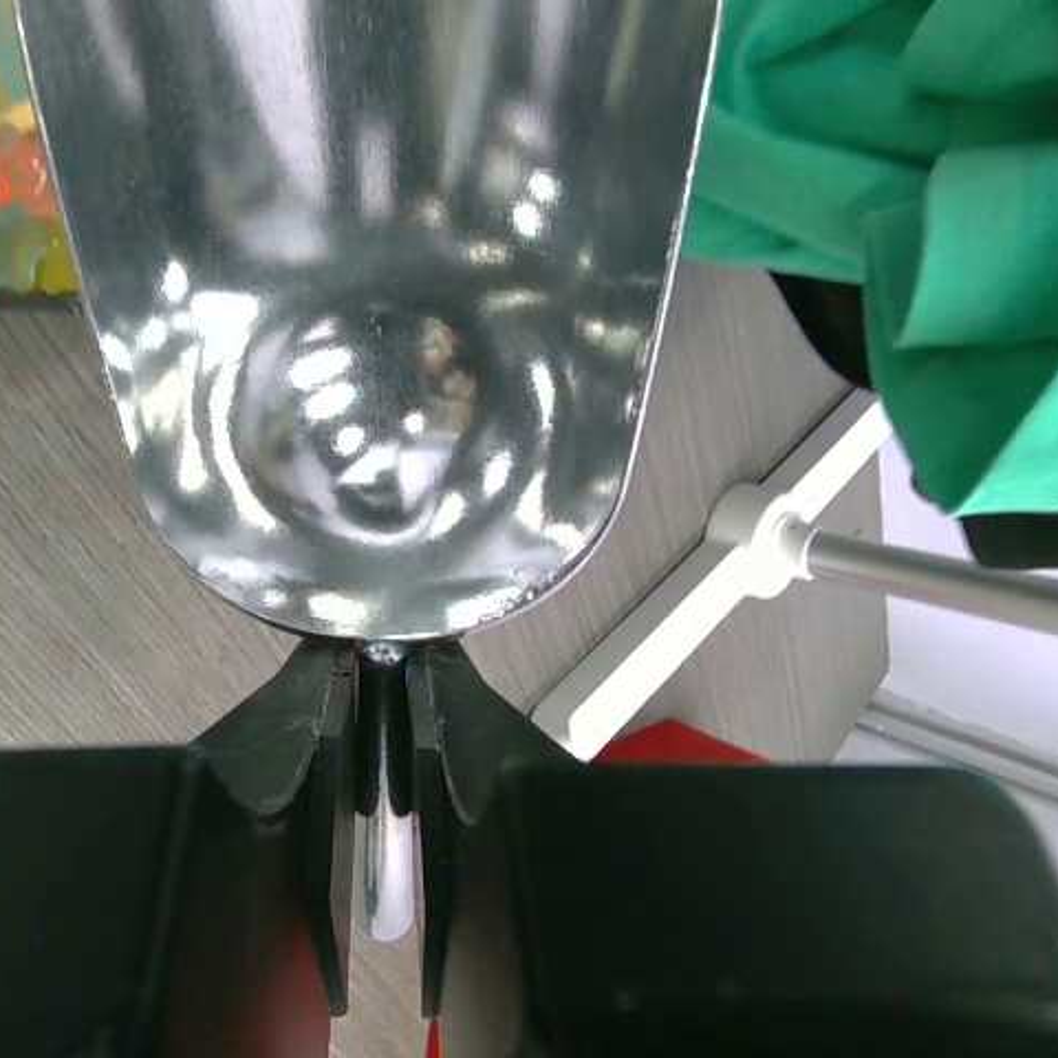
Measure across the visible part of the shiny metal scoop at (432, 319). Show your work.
Real size ≈ 5.9 cm
Edges: (91, 319), (660, 319)
Size in pixels = 660 − 91 = 569 px
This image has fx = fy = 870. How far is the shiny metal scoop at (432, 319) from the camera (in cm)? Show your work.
Distance = focal length × real size ÷ size in pixels = 870 × 5.9 ÷ 569 = 9.0 cm
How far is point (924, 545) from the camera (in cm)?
61.0
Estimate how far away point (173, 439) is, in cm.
9.6
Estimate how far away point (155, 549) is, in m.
0.238
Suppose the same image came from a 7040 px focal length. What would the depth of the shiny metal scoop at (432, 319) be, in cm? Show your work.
Distance = focal length × real size ÷ size in pixels = 7040 × 5.9 ÷ 569 = 73.0 cm
